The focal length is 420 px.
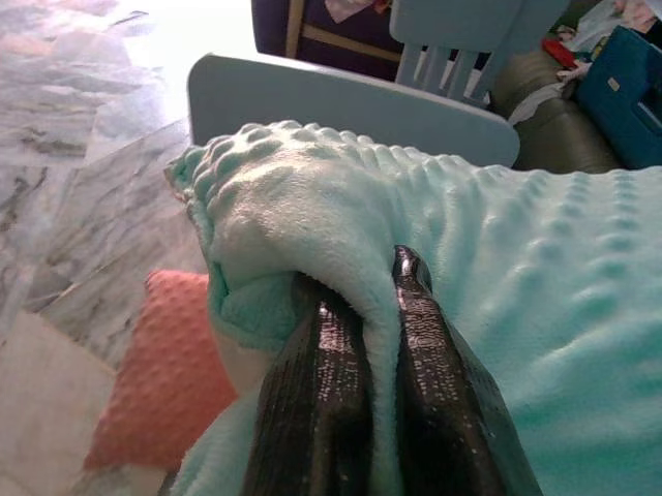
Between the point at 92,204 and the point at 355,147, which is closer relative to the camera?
the point at 355,147

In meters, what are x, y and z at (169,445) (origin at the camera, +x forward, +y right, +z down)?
(0.398, -0.159, 0.191)

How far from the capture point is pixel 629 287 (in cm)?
11.3

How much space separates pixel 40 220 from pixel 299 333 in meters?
1.09

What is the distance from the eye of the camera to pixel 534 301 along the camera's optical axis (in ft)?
0.36

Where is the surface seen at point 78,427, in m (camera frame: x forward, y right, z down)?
(0.691, -0.427, 0.300)

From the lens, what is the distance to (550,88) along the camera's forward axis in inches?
41.25

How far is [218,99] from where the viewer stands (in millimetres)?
394

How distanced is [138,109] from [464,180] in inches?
53.59

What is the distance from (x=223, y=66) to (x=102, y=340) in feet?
2.09

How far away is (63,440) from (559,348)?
2.659 ft

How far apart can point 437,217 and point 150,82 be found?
1.51 meters

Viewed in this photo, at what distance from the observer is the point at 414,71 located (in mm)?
1030

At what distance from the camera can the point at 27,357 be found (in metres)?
0.75

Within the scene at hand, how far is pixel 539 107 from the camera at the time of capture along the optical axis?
1033 millimetres

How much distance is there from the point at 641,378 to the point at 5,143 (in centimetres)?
136.3

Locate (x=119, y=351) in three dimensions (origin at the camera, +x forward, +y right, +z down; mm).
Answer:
(788, -408, 199)

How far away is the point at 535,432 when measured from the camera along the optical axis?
85 mm

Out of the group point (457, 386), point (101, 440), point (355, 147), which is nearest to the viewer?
point (457, 386)

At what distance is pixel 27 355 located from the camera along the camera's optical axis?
750 mm

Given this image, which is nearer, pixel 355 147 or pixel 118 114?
pixel 355 147

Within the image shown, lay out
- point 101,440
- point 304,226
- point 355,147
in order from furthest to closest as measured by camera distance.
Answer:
point 101,440, point 355,147, point 304,226
